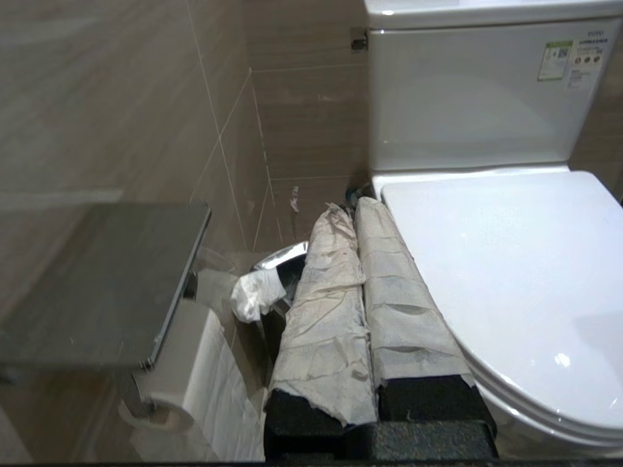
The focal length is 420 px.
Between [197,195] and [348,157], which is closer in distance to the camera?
[197,195]

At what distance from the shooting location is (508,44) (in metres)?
0.703

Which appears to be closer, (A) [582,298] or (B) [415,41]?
(A) [582,298]

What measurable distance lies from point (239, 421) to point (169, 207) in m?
0.260

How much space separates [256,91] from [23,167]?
0.805 m

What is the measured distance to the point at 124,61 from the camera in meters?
0.418

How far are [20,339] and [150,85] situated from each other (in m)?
0.317

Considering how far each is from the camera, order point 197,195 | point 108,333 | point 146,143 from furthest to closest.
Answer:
point 197,195 > point 146,143 > point 108,333

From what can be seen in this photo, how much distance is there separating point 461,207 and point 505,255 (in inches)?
4.93

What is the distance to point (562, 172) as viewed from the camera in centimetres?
77.5

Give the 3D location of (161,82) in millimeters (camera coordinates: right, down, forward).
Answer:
(-180, -181, 503)

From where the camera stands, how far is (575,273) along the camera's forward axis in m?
0.589

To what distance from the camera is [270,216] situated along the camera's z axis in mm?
1198

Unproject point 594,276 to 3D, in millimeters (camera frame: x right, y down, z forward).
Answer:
(394, 60, 582)

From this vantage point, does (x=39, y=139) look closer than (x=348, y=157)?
Yes

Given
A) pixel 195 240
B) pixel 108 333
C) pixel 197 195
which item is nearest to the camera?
pixel 108 333

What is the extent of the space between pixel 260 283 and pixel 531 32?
0.644m

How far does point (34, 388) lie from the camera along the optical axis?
295 millimetres

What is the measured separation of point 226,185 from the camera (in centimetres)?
77.4

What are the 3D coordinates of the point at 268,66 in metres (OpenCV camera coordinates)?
(-0.102, -0.392, 0.990)

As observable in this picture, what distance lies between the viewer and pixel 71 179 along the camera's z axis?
13.15 inches

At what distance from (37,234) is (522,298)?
555 millimetres

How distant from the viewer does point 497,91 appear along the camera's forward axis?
2.474 feet
